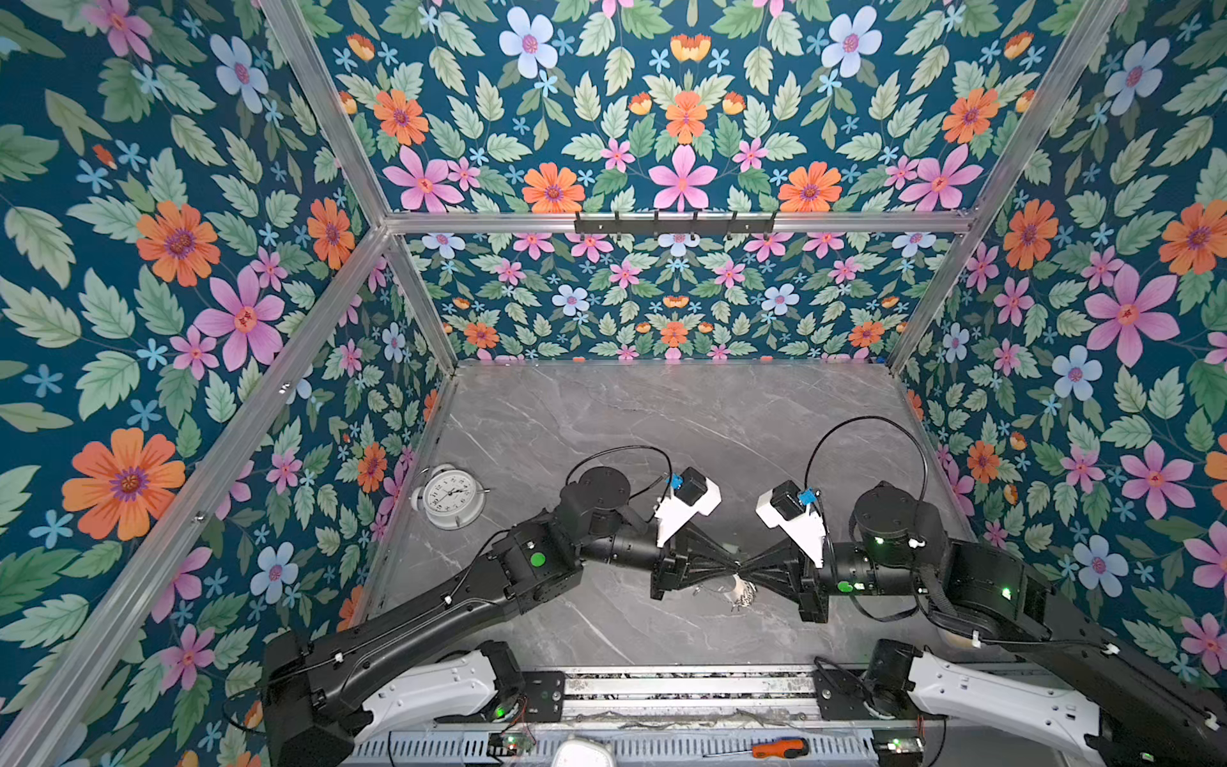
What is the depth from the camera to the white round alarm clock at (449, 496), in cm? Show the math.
Edges: (435, 525), (463, 468)
Real size ≈ 12.1 cm
Apparent size = √((463 − 435)² + (525 − 468)²) = 64 px
Focal length ≈ 470 px
Distance from the camera = focal length × real size ÷ apparent size = 470 × 12.1 ÷ 64 = 88.9 cm
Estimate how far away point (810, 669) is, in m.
0.793
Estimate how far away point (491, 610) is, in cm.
46.6
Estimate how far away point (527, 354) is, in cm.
125.1
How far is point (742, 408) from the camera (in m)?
1.140
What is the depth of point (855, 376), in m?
1.211
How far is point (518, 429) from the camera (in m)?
1.102
